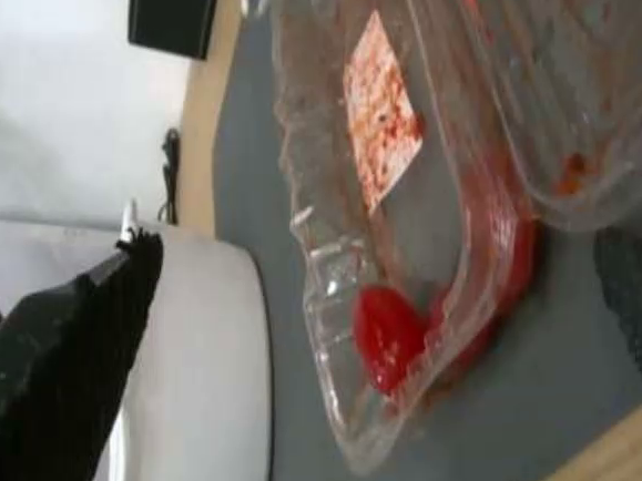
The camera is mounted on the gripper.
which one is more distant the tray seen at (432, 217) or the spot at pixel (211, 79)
I'd go with the spot at pixel (211, 79).
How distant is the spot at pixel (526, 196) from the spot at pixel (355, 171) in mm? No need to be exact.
Best guess: 110mm.
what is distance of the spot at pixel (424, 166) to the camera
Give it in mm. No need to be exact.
Somewhere near 205mm.
